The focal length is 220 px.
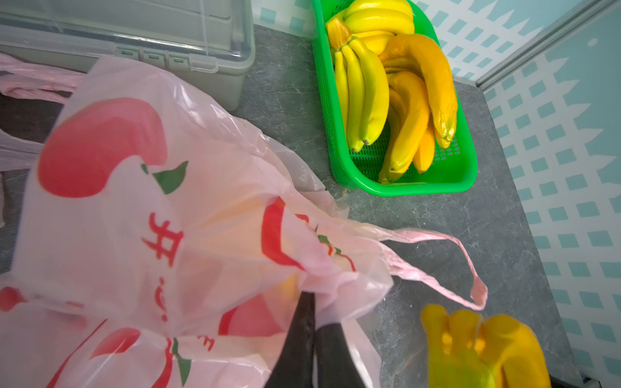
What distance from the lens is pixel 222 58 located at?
225 mm

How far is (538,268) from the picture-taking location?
508 millimetres

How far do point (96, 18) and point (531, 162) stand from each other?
87.0 cm

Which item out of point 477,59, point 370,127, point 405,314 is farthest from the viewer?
point 477,59

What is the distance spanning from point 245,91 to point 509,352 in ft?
1.403

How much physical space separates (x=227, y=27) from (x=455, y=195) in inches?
19.68

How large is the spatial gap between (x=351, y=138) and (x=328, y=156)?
0.203ft

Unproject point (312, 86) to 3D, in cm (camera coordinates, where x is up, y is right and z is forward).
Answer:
(17.8, -0.1, 40.8)

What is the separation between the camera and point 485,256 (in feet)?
1.491

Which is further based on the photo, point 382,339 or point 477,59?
point 477,59

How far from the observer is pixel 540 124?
0.569 meters

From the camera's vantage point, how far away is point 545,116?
1.840ft

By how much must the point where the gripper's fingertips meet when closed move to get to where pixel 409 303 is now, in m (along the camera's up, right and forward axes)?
(-0.126, 0.156, 0.259)

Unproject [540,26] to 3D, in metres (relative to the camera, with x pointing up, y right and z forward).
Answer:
(0.371, 0.557, 0.531)

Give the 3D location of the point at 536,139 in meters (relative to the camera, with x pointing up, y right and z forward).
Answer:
(0.121, 0.593, 0.575)

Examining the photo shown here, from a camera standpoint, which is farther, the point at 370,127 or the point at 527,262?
the point at 527,262

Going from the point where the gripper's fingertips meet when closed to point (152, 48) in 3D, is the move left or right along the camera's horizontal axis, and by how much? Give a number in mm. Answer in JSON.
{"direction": "left", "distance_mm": 148}

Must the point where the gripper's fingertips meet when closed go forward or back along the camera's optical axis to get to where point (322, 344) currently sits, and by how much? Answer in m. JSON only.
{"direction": "back", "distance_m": 0.030}

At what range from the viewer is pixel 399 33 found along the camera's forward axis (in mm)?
391

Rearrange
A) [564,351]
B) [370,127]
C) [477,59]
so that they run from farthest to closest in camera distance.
[477,59] → [564,351] → [370,127]

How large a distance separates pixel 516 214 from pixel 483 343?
0.501 meters

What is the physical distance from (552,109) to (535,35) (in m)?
0.182

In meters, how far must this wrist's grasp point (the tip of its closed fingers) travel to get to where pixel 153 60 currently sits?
0.245

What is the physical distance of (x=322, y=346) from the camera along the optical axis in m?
0.065

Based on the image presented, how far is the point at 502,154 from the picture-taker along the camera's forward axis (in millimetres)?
591

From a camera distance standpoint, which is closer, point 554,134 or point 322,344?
point 322,344

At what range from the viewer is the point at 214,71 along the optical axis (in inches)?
8.86
